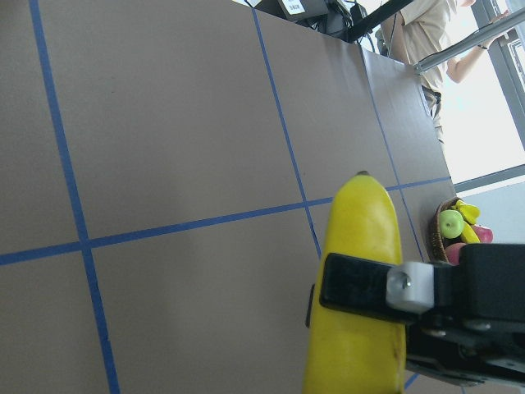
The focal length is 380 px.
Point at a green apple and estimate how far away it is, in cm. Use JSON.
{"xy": [451, 221], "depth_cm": 102.3}
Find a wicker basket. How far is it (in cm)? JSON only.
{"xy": [438, 242], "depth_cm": 99.8}
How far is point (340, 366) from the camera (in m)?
0.161
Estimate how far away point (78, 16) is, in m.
0.476
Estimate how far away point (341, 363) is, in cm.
16.1
